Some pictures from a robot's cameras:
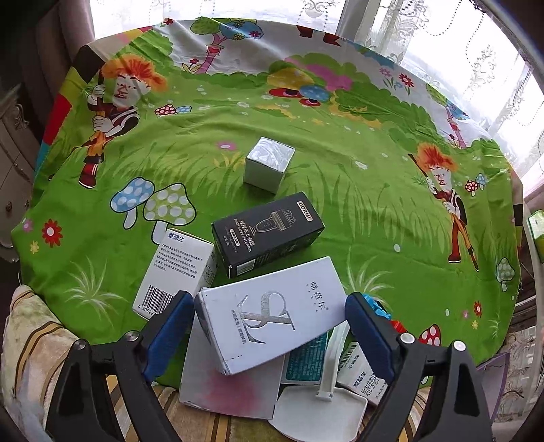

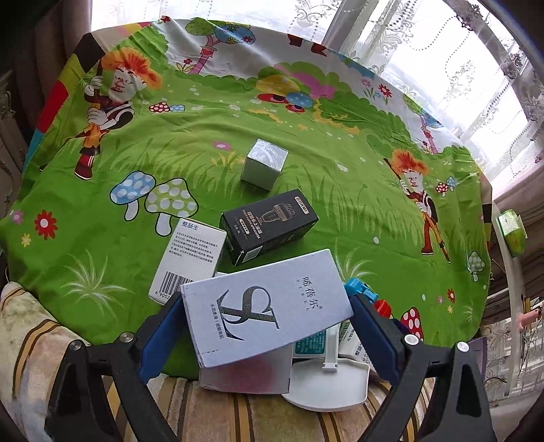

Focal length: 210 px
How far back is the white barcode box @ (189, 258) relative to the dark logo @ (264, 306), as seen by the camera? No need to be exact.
Around 5 centimeters deeper.

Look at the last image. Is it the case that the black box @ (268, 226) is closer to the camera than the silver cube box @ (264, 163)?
yes

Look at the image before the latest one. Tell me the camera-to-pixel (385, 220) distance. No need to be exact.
Around 23 centimeters.

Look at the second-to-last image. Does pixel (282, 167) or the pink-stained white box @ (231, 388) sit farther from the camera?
Pixel (282, 167) sits farther back.

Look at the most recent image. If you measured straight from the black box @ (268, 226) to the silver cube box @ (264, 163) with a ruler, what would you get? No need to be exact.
They're about 8 centimeters apart.

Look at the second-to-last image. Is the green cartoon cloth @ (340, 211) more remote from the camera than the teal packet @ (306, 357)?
yes

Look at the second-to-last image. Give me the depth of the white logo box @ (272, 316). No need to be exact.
Close to 10 centimeters.

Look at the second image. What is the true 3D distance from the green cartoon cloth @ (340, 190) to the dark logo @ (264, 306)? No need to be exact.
Estimated: 23 centimeters.

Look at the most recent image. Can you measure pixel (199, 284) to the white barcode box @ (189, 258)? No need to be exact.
Close to 5 centimeters.

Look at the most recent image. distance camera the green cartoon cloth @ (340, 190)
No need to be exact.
28 centimeters from the camera.

